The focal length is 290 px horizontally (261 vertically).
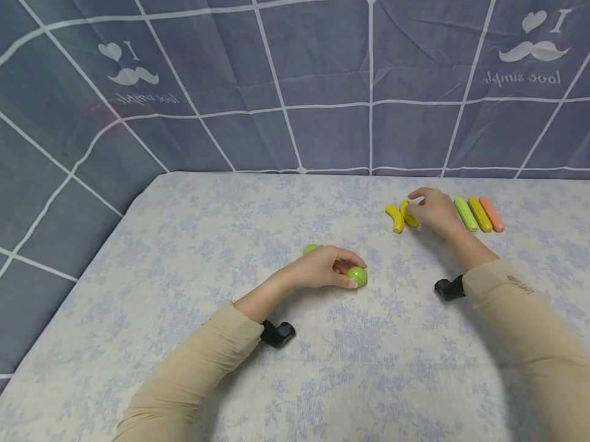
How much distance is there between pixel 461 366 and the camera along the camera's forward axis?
36.5cm

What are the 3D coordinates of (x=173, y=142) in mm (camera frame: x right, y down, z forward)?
(-250, -181, 640)

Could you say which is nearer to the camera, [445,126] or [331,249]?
[331,249]

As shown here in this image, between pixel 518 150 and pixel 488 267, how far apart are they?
0.356m

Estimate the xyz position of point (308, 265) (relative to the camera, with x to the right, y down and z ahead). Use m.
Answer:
(0.019, 0.069, 0.403)

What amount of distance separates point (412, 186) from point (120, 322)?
1.905 ft

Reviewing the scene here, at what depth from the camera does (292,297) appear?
47.2 cm

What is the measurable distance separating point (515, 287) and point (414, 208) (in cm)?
19.2

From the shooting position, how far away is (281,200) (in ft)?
2.024

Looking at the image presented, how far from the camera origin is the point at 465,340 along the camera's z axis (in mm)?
384

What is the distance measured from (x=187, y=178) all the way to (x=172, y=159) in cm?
5.4

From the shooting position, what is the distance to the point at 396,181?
60.1 centimetres

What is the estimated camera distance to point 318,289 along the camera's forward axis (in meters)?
0.475

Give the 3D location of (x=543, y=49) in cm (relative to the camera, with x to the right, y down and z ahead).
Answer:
(35.5, -27.5, 37.3)

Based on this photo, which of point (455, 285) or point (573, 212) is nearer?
point (455, 285)

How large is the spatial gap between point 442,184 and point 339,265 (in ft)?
1.003

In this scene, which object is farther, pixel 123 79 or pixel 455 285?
pixel 123 79

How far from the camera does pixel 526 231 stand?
1.578ft

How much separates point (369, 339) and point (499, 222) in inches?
13.41

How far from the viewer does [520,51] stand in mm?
384

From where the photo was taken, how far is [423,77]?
1.447 feet
